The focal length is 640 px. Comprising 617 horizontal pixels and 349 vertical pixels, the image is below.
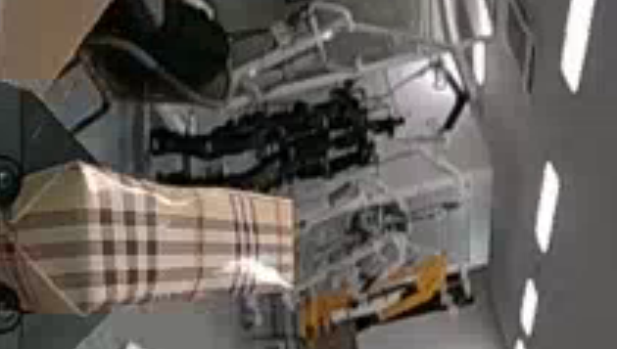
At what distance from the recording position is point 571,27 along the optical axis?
13.571 feet

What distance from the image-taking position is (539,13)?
4.78 meters

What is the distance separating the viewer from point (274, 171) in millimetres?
3541

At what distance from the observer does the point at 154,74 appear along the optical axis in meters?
2.11

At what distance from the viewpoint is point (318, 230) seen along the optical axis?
209.84 inches

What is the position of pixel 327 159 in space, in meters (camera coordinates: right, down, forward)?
(0.113, -0.075, 3.545)

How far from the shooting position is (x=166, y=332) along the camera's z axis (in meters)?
3.10

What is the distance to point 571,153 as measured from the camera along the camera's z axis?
15.155 feet

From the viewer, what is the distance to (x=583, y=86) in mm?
4222

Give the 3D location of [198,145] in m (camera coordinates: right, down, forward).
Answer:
(-0.551, -0.142, 3.352)

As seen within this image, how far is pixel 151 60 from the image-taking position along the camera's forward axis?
201.6cm
